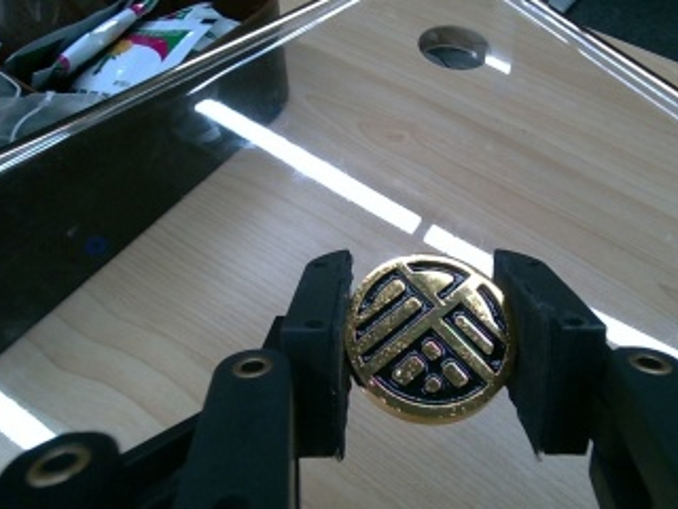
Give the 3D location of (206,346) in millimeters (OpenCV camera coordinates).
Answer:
(-55, 39, 199)

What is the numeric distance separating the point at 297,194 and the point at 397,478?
0.143 m

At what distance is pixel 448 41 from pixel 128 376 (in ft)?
0.928

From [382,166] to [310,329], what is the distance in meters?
0.191

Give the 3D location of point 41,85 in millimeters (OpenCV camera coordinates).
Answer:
(-135, -77, 222)

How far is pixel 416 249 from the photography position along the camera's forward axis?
0.224 m

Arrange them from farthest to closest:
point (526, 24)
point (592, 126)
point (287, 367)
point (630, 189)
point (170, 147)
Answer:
point (526, 24) → point (592, 126) → point (630, 189) → point (170, 147) → point (287, 367)

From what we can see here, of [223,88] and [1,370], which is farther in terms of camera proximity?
[223,88]

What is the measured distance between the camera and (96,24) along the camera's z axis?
9.48 inches

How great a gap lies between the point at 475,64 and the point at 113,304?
257 millimetres

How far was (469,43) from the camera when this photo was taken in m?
0.312

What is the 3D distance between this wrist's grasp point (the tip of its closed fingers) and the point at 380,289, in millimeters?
23

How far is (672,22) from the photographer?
1452 millimetres

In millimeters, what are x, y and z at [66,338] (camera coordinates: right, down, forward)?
(-113, 35, 202)

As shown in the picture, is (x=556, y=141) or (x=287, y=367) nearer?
(x=287, y=367)

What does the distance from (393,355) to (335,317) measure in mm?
15

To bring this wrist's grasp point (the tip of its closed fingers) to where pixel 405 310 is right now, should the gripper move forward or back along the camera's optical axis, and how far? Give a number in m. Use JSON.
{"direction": "back", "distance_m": 0.023}

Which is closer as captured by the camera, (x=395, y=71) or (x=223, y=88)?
(x=223, y=88)

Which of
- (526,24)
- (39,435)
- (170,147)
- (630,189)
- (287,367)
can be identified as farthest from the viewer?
(526,24)

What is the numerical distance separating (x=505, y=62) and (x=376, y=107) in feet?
0.331

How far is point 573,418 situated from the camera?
0.072 metres

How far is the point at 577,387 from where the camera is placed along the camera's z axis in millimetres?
70

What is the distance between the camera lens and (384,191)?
0.243 metres

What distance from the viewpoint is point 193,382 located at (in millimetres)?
191

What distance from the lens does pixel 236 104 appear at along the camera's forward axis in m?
0.240

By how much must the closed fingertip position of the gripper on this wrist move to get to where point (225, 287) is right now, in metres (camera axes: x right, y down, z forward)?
(-0.070, 0.006, 0.103)

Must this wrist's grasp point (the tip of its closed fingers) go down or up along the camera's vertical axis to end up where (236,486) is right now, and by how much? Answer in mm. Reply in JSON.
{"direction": "down", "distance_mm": 16}
